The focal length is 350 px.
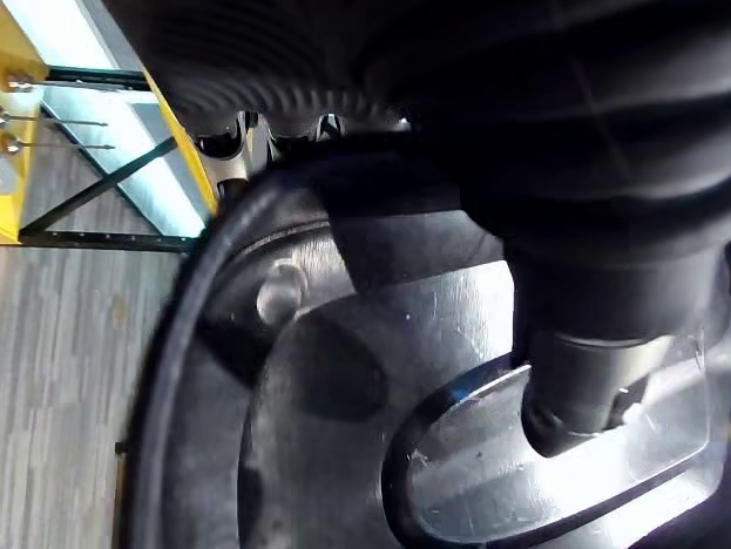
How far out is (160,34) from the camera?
6.8 cm

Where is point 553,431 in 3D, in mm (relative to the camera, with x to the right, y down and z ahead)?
(51, 43, 95)

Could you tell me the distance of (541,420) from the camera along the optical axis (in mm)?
95

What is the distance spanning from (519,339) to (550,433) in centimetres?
3.1

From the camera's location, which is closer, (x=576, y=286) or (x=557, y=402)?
(x=576, y=286)

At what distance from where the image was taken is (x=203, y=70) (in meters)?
0.076

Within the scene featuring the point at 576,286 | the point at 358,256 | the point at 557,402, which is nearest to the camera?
the point at 576,286

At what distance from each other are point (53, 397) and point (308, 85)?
1.553 metres

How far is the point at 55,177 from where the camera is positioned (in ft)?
3.787

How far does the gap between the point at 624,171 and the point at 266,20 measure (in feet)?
0.212

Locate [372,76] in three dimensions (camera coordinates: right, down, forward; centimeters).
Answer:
(0.1, -3.7, 6.8)

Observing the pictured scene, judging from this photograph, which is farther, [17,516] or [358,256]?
[17,516]

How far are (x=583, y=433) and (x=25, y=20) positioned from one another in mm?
1223

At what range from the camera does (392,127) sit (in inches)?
4.00

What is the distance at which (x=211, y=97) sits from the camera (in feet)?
0.274

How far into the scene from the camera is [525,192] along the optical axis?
0.063 m

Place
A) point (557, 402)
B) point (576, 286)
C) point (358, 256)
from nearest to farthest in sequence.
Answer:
point (576, 286) < point (557, 402) < point (358, 256)

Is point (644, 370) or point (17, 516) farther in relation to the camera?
point (17, 516)

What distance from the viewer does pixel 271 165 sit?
105 mm

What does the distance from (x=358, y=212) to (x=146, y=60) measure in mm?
59

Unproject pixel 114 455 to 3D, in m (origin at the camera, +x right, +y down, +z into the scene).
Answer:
(-1.081, 0.782, 1.542)

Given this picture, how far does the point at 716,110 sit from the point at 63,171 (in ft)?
5.155

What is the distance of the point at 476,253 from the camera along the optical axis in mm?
94
